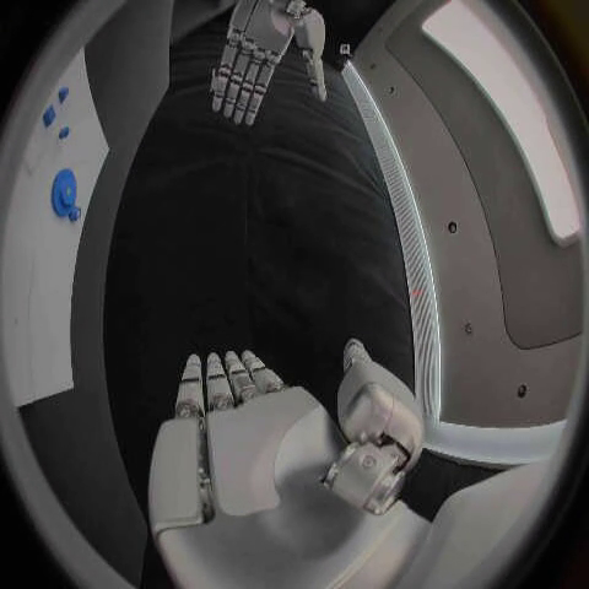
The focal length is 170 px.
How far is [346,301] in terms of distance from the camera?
34.17 inches

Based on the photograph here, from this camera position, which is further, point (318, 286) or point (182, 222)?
point (318, 286)

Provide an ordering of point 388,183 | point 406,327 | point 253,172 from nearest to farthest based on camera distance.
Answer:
1. point 253,172
2. point 406,327
3. point 388,183

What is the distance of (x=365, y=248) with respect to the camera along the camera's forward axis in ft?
3.237

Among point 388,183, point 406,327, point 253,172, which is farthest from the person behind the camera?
point 388,183

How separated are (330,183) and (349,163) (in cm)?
32.7

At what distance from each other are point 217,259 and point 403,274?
1.258 metres

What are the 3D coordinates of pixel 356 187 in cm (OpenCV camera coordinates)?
(49.0, -62.7, 106.5)

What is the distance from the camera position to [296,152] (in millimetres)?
902

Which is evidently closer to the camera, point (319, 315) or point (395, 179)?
point (319, 315)

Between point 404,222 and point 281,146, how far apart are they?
1057 millimetres

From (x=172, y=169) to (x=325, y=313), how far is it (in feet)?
2.970

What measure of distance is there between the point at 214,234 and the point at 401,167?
1.571 m

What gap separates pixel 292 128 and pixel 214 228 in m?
0.835

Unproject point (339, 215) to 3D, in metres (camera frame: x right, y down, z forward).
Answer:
(0.304, -0.384, 0.946)

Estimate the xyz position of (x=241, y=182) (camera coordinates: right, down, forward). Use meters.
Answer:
(-0.233, -0.430, 0.710)

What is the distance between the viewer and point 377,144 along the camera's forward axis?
4.224ft

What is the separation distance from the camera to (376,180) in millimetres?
1186

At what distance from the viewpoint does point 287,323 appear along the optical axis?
28.43 inches

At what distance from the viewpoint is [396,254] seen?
1112 millimetres

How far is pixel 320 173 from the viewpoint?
0.948 metres

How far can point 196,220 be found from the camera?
60.0 centimetres
